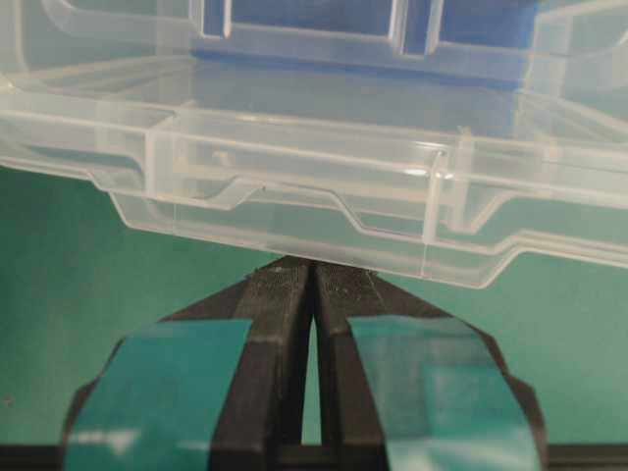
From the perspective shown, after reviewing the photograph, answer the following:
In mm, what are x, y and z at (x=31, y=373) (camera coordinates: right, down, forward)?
(-159, 83, 363)

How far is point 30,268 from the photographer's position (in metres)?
0.344

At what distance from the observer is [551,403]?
0.337 m

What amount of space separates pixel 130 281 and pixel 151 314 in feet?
0.072

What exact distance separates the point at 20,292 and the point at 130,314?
0.209ft

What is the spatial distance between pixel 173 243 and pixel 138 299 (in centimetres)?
4.0

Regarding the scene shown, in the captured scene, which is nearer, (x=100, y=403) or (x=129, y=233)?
(x=100, y=403)

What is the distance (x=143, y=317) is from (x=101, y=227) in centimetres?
5.5

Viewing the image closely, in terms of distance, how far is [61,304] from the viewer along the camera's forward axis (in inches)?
13.74

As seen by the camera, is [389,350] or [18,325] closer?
[389,350]

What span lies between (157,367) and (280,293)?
0.033 metres

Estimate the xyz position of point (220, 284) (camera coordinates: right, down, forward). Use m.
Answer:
(-0.045, 0.029, 0.336)

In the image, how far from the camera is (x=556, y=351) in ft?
1.080

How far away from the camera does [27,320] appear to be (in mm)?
354

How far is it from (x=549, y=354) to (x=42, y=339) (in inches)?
11.05

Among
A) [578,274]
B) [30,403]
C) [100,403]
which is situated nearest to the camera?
[100,403]

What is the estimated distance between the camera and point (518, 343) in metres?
0.330

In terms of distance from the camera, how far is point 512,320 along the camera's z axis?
327 millimetres

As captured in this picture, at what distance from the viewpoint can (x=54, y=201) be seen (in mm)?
332

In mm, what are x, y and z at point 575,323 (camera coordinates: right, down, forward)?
(142, 48, 324)

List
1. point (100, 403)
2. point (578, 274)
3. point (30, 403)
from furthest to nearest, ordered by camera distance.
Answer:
1. point (30, 403)
2. point (578, 274)
3. point (100, 403)

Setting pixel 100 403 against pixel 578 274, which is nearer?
pixel 100 403

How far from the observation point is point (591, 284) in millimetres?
318
